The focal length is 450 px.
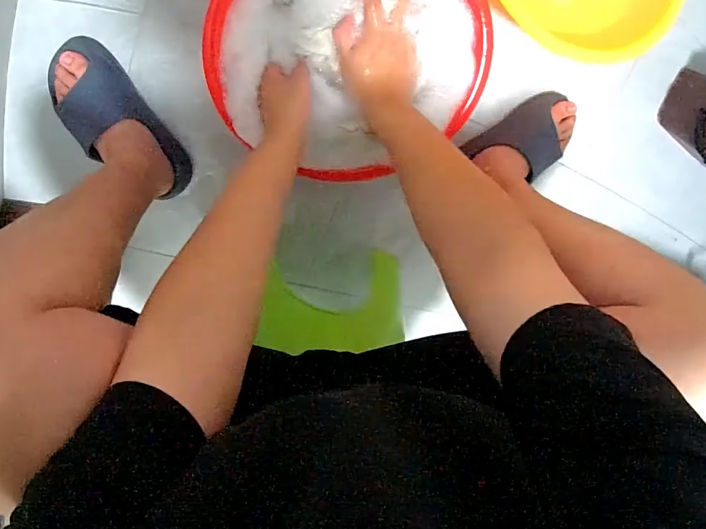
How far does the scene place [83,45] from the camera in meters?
0.493

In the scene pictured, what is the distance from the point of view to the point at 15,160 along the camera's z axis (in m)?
0.572

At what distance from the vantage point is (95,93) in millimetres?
510

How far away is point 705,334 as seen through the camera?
0.310 meters

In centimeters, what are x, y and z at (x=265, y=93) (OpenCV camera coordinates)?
(-10.5, -20.5, 50.2)

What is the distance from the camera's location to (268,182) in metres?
0.429

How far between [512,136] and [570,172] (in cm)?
17.2

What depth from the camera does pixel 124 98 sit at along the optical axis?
535mm

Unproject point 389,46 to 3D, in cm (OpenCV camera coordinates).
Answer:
(4.5, -26.9, 50.5)

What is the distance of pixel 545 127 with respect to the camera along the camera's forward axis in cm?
67.3

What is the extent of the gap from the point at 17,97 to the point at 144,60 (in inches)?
8.83

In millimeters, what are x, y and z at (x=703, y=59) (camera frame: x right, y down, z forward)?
(716, -412, 627)

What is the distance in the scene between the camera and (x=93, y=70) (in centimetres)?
50.1

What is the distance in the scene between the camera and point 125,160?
51.6 cm
